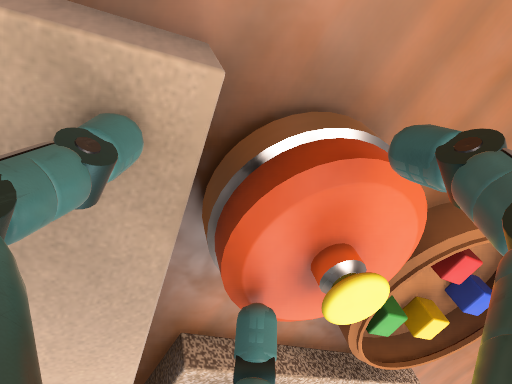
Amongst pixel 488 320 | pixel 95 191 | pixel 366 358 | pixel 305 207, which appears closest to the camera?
pixel 488 320

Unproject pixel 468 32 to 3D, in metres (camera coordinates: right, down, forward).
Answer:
(0.112, -0.084, 0.191)

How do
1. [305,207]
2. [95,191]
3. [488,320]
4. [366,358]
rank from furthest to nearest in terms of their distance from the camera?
[366,358] → [305,207] → [95,191] → [488,320]

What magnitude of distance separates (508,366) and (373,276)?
10.1 centimetres

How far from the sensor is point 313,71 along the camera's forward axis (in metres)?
0.181

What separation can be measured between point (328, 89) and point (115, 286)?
145 millimetres

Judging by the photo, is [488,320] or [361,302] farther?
[361,302]

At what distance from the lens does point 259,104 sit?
18.3cm

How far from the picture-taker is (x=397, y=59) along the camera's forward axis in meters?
0.189

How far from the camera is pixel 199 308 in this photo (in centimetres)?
26.5

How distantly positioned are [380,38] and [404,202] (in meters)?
0.082

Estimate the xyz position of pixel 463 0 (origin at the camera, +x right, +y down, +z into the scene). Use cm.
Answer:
(10.3, -9.5, 18.0)

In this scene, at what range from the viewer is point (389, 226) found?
174 mm

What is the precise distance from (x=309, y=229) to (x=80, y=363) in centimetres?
15.1

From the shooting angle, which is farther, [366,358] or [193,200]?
[366,358]

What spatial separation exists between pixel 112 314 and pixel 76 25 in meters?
0.137

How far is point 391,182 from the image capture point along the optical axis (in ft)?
0.523

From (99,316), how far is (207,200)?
8.0 cm

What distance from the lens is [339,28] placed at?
172mm

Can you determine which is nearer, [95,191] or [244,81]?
[95,191]

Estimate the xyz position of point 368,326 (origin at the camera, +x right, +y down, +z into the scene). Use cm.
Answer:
(9.1, 10.9, 29.3)

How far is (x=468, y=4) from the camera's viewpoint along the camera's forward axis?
0.182 metres

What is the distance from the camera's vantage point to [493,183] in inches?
3.25
